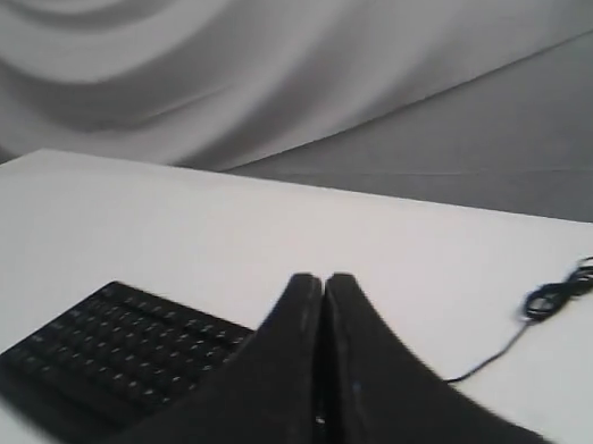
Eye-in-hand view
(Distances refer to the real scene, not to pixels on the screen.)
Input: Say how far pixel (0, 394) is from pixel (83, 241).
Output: About 27.7 cm.
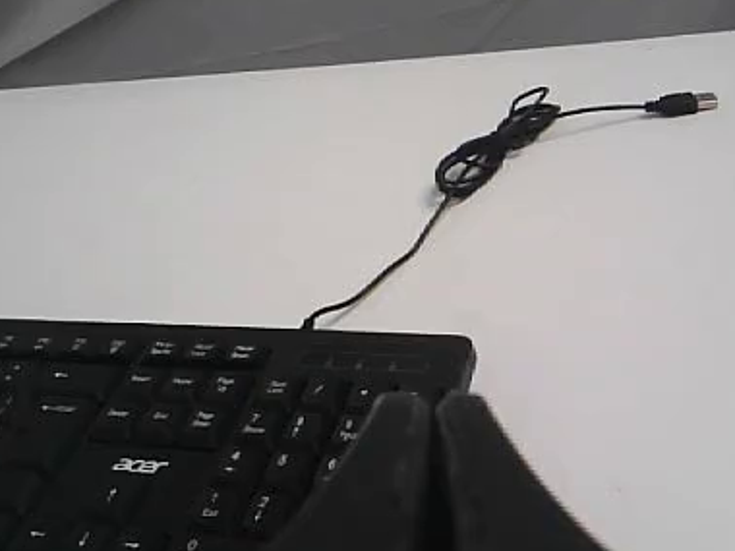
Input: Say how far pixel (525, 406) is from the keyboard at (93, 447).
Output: About 16.8 cm.
